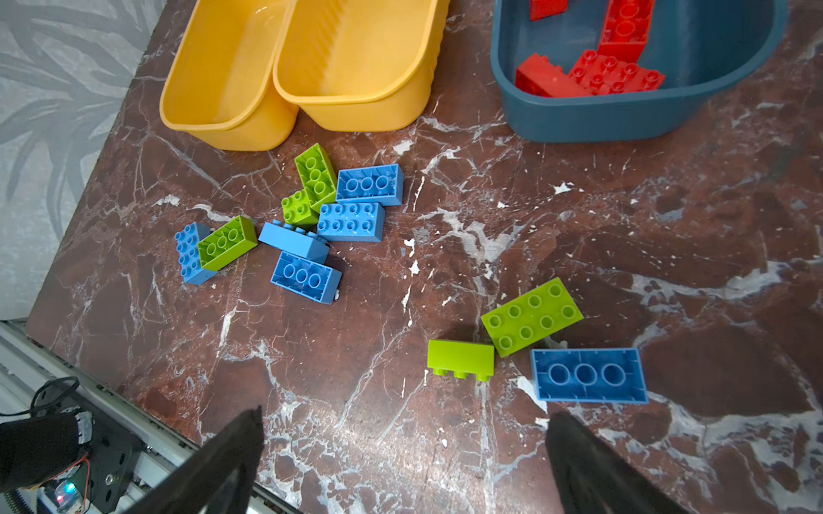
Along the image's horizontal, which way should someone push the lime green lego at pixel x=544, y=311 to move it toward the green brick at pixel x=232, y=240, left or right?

left

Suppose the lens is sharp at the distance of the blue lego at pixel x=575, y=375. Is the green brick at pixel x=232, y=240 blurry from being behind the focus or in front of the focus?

behind the focus

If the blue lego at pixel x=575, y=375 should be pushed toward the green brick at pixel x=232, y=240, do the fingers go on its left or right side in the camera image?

right

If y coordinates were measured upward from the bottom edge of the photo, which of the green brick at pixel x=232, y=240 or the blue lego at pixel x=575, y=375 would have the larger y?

the green brick

